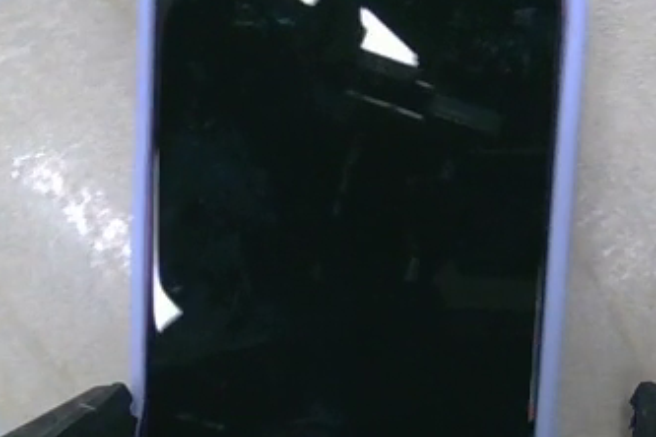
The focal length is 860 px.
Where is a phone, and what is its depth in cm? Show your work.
Position in the image: (355, 329)
Edges: (132, 331), (560, 345)
Apparent size = √((560 − 132)² + (345 − 331)²) = 428 px
Actual size ≈ 7.9 cm
Distance from the camera = focal length × actual size ÷ apparent size = 860 × 7.9 ÷ 428 = 15.9 cm
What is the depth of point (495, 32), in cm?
14.3
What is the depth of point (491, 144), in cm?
14.5
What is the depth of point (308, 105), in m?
0.148
